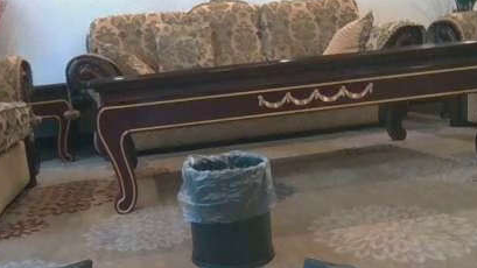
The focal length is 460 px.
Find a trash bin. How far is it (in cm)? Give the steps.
Pixel: (226, 192)
Edges: (182, 211), (269, 211)
Span in the image = 269 − 182 = 87 px
True span ≈ 22.2 cm
Distance = focal length × true span / span in the image = 460 × 22.2 / 87 = 117.4 cm
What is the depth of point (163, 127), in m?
1.686
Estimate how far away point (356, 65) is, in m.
1.747
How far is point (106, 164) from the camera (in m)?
2.732
